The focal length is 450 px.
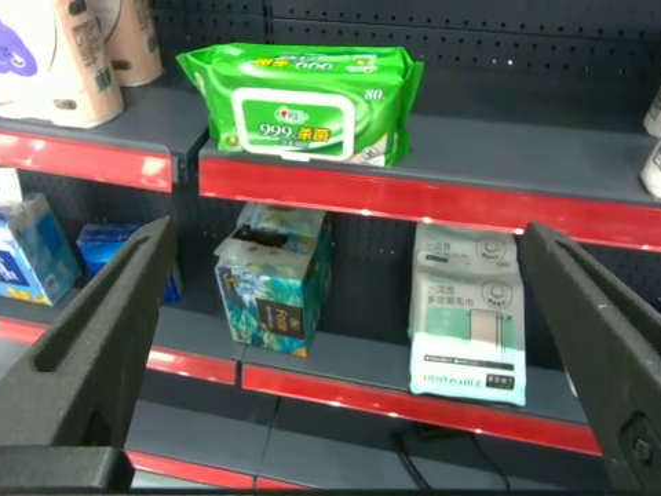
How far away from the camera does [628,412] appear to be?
8.6 cm

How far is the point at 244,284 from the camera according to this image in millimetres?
642

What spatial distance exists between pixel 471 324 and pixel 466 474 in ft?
1.448

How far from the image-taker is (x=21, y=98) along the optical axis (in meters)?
0.479

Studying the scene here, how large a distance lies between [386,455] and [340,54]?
0.831 meters

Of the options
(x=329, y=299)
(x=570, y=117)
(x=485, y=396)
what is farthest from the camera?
(x=329, y=299)

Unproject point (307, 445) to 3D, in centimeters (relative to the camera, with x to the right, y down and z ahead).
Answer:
(-4.9, 42.3, 96.0)

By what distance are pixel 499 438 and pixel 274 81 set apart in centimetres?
92.4

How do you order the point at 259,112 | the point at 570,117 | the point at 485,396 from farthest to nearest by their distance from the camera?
the point at 485,396
the point at 570,117
the point at 259,112

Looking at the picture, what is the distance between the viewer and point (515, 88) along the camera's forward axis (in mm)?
606

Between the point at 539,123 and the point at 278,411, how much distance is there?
2.570 ft

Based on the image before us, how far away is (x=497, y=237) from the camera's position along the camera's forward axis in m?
0.808

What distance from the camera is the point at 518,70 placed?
63.2 cm

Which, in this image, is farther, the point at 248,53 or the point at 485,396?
the point at 485,396

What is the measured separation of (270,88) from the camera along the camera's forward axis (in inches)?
15.88

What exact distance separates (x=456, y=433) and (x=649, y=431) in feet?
3.338

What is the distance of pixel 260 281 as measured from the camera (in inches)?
24.79

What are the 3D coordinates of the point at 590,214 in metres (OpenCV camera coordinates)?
(0.243, -0.031, 0.431)

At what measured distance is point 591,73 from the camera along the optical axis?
0.615 metres

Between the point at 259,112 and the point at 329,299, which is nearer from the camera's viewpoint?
the point at 259,112

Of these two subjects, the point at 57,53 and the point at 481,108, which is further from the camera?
the point at 481,108

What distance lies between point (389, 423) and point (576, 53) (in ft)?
2.588

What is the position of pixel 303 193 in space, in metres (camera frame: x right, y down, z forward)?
(-0.027, -0.055, 0.461)
